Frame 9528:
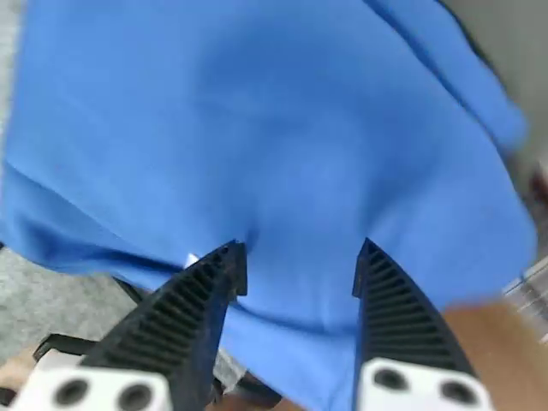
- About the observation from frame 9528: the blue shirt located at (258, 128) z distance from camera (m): 0.16
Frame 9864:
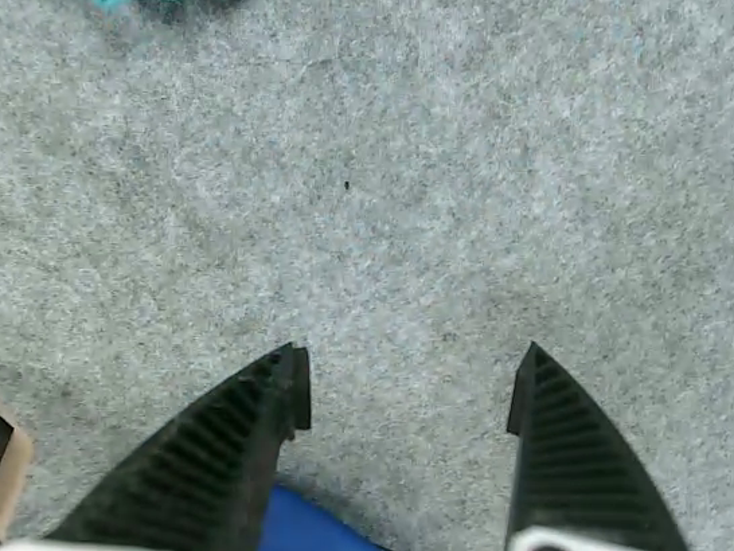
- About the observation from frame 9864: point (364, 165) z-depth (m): 0.23
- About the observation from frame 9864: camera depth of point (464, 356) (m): 0.27
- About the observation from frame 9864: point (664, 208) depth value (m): 0.25
